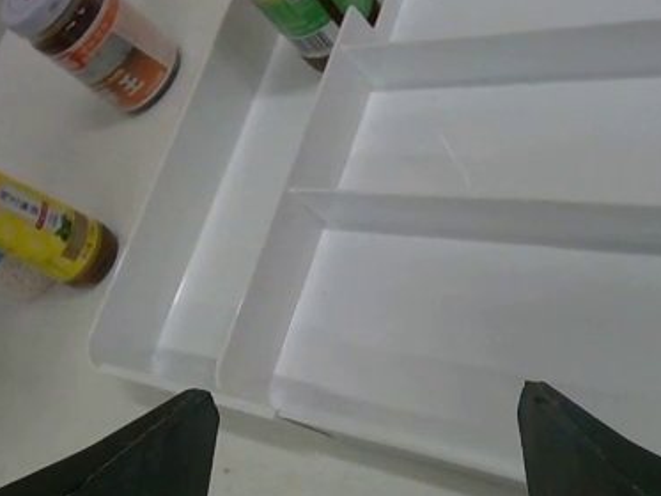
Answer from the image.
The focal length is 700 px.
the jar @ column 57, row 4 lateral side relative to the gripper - left
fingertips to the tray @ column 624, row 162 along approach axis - 14.8 cm
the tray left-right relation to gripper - right
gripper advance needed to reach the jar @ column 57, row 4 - 31.9 cm
